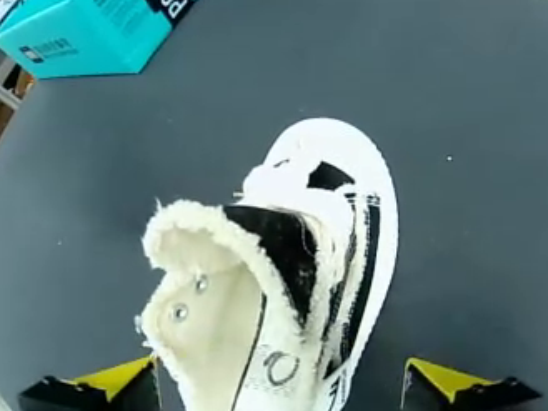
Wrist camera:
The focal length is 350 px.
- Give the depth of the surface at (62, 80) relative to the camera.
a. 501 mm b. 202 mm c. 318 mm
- a
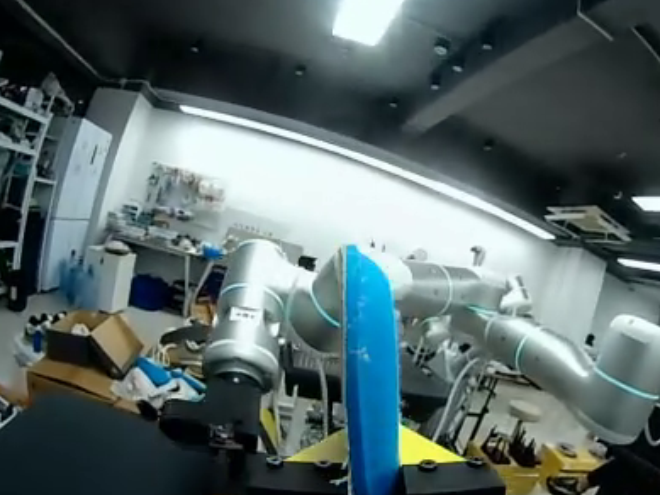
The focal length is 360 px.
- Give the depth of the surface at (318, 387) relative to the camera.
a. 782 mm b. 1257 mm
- b
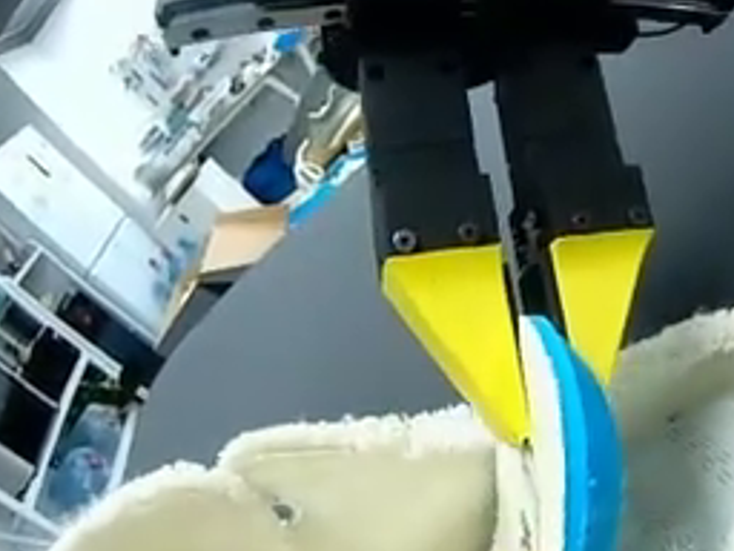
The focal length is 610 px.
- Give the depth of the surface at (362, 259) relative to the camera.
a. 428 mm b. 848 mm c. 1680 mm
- a
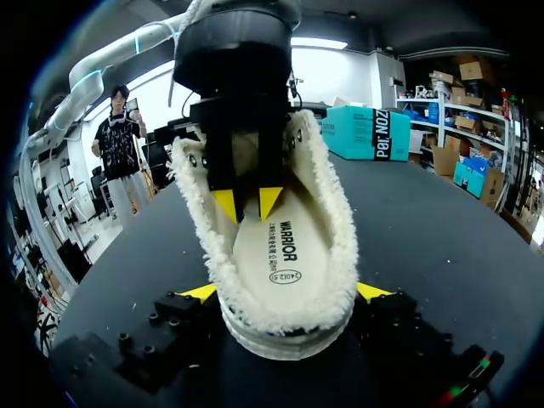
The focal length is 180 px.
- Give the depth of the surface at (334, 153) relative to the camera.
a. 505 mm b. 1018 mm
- a
